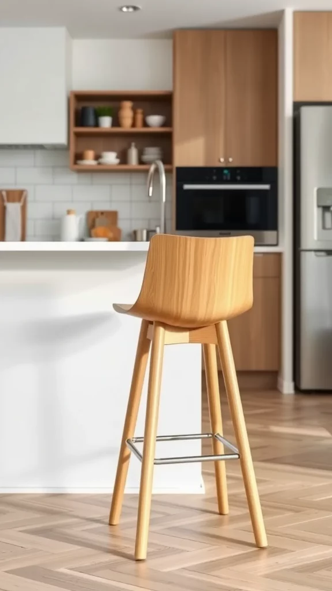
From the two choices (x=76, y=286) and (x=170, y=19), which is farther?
(x=170, y=19)

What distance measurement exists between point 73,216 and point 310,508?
3020 millimetres

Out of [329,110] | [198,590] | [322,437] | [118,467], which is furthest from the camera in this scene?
[329,110]

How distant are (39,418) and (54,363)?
0.20 metres

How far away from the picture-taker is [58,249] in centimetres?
265

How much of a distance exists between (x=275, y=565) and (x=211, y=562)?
0.17 metres

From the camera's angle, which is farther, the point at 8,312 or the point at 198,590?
the point at 8,312

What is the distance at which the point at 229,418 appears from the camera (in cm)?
428

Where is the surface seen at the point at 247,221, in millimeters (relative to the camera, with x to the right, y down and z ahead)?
(579, -519, 5656)

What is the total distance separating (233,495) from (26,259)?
112 centimetres

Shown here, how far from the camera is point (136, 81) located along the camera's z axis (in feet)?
19.6

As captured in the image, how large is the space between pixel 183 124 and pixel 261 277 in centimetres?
124

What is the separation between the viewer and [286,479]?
3.08 meters

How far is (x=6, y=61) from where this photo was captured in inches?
223

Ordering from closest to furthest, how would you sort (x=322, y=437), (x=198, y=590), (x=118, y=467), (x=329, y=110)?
(x=198, y=590) → (x=118, y=467) → (x=322, y=437) → (x=329, y=110)

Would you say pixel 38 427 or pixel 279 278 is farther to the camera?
pixel 279 278

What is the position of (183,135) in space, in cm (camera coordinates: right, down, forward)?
(13, -115, 572)

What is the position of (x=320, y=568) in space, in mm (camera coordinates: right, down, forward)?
(410, 726, 2127)

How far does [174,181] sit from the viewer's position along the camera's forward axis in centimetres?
572

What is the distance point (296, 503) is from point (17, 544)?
0.98 m

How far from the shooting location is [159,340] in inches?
90.3

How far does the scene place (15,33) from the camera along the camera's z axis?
18.6ft

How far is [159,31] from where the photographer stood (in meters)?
5.80
